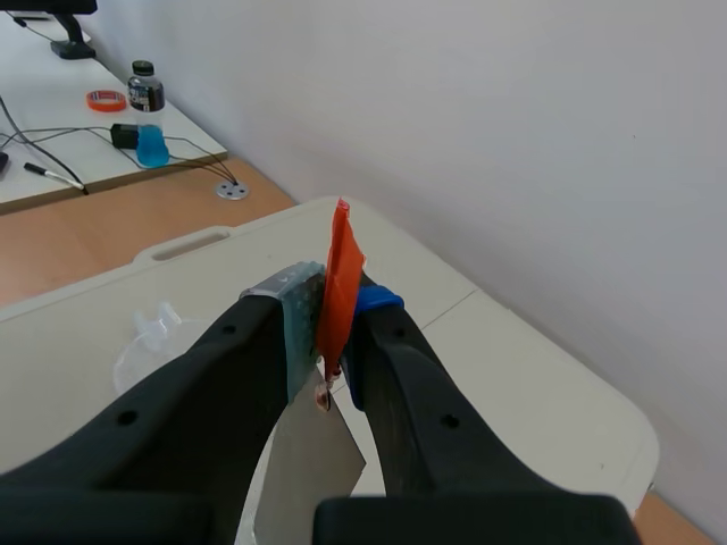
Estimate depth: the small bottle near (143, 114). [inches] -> around 37.8 in
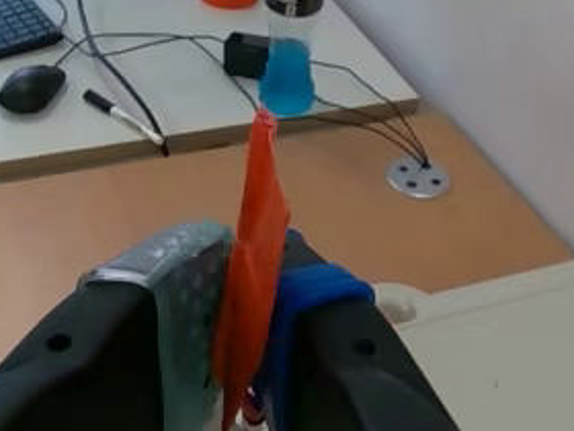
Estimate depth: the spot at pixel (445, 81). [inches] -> around 41.5 in
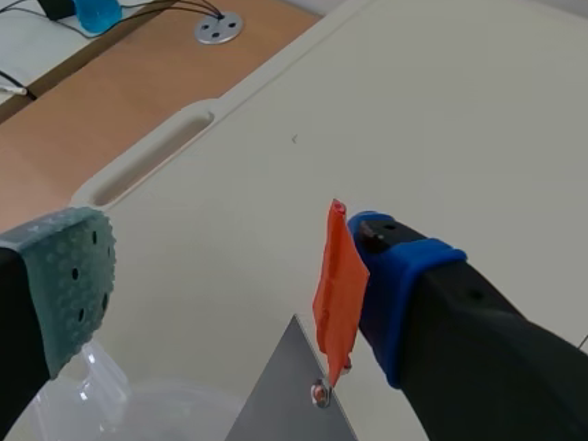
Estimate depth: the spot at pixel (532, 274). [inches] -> around 11.1 in
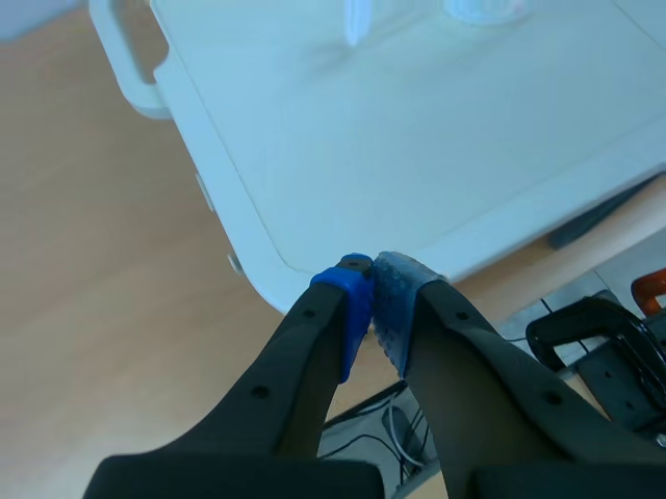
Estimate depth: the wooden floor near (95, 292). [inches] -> around 19.0 in
